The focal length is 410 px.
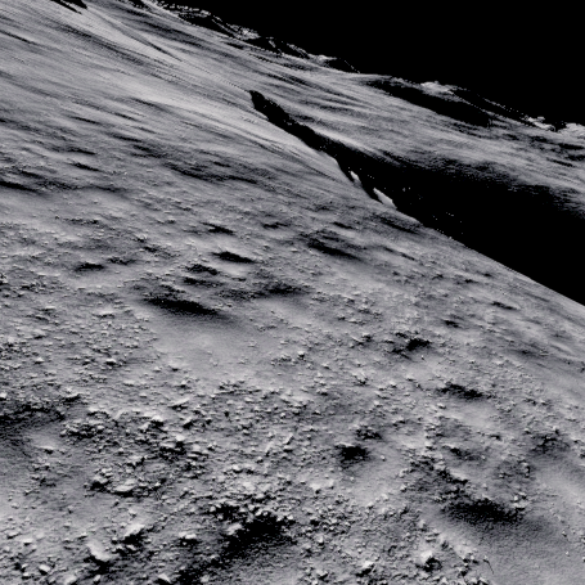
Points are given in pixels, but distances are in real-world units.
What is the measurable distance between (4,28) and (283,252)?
20.9m

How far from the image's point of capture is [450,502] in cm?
378

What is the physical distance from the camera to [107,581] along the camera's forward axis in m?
2.44

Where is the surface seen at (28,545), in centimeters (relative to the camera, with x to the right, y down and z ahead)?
(-170, 163, 250)

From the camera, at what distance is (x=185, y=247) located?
6.84 metres

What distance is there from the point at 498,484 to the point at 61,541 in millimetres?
4049

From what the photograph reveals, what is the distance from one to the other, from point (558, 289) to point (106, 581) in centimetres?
8614

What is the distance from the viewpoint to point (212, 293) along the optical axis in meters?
5.83

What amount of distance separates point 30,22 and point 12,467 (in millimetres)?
29177

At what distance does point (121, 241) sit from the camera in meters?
6.39

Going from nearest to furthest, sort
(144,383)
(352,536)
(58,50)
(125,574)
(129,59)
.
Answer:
(125,574)
(352,536)
(144,383)
(58,50)
(129,59)

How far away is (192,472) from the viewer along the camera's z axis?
10.8 ft

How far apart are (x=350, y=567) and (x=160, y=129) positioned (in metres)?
13.5

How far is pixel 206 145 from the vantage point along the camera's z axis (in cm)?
1339

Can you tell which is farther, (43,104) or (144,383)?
(43,104)

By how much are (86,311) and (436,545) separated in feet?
14.1

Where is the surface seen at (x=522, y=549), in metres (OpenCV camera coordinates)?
(2.09, 2.34, 3.54)

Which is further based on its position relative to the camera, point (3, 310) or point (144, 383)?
point (3, 310)

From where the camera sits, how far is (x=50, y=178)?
7.67 metres

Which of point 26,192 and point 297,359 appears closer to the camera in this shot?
point 297,359

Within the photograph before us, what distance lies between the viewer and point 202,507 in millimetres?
3048

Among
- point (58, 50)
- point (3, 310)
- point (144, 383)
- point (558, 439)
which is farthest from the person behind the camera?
point (58, 50)

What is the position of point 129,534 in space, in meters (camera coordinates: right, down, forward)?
(-1.15, 1.70, 2.73)
